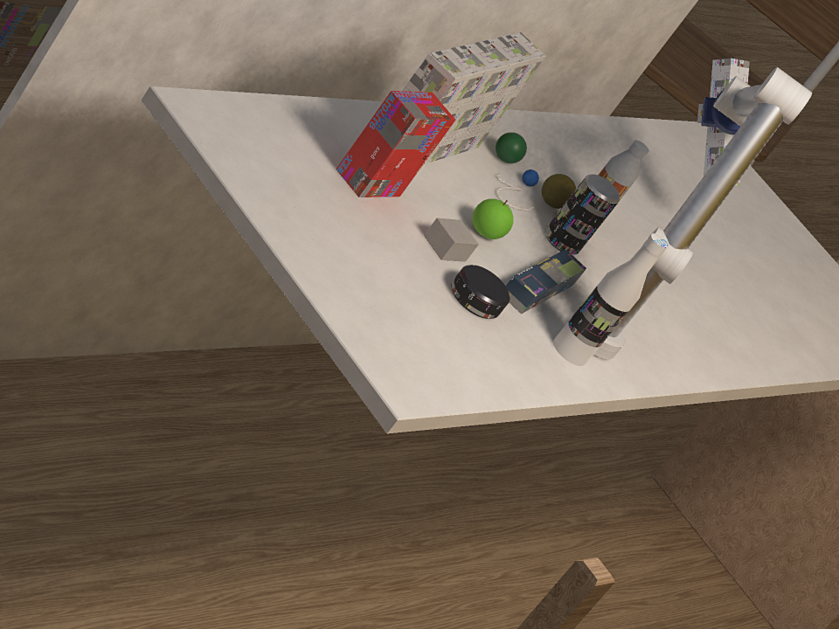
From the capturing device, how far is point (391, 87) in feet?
13.68

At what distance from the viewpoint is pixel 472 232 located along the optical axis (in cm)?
364.4

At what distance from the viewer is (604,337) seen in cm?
349.4

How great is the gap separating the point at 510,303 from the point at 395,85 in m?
0.76

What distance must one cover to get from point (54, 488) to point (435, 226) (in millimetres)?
853

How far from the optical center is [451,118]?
3.52 m

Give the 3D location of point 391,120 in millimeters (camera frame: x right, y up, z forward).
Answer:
(-40, 285, 3474)

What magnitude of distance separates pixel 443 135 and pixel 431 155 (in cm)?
18.1

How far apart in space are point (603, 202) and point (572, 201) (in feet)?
0.17

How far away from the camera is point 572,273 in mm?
3646

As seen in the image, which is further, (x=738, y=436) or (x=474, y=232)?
(x=738, y=436)

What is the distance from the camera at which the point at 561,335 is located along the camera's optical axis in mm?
3514

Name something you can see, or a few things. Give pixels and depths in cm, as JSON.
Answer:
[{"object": "box", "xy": [544, 280], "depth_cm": 357.2}]

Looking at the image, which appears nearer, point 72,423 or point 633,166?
point 633,166

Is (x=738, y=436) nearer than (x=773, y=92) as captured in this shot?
No

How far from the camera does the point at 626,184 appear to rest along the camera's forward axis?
384.6 centimetres

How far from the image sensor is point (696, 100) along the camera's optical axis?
5.52 m

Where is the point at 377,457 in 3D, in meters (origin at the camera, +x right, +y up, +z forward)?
(-0.081, -0.273, 4.536)
